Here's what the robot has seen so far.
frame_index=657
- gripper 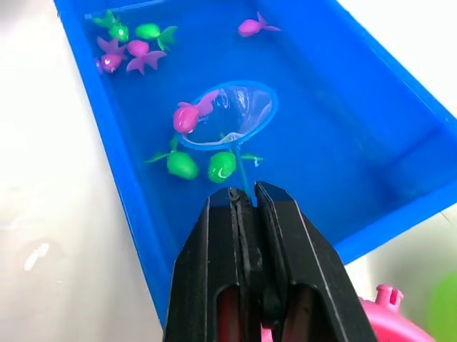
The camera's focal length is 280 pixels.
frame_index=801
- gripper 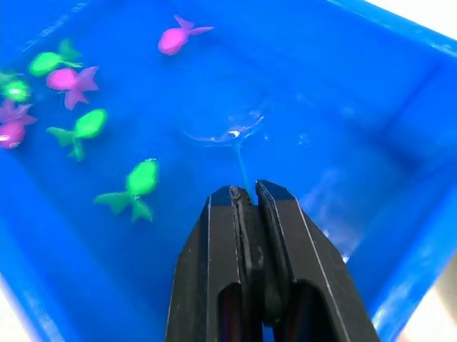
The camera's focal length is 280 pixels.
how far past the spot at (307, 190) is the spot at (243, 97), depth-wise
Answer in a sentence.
The spot at (243, 97) sits deeper in the scene than the spot at (307, 190), by 2.8 cm.
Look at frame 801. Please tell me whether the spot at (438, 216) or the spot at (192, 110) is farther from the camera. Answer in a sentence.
For the spot at (438, 216) versus the spot at (192, 110), the deeper object is the spot at (192, 110).
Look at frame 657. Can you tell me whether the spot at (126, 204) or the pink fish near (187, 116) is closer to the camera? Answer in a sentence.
Comparing how far the spot at (126, 204) and the pink fish near (187, 116) are from the camera, the nearer is the spot at (126, 204).
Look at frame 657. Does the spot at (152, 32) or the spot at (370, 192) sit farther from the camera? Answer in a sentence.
Of the spot at (152, 32) and the spot at (370, 192), the one with the larger depth is the spot at (152, 32).
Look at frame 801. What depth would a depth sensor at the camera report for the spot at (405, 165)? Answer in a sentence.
From where the picture was taken, the spot at (405, 165) is about 15.1 cm away.
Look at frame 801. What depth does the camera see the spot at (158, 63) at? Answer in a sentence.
In camera coordinates, the spot at (158, 63) has a depth of 20.5 cm.
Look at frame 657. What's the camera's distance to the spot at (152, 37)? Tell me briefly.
The spot at (152, 37) is at a depth of 25.4 cm.
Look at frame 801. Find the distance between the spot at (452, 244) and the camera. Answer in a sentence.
The distance from the camera to the spot at (452, 244) comes out to 8.5 cm.
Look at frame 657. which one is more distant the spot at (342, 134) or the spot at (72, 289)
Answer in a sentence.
Comparing the spot at (342, 134) with the spot at (72, 289), the object at greater depth is the spot at (342, 134).
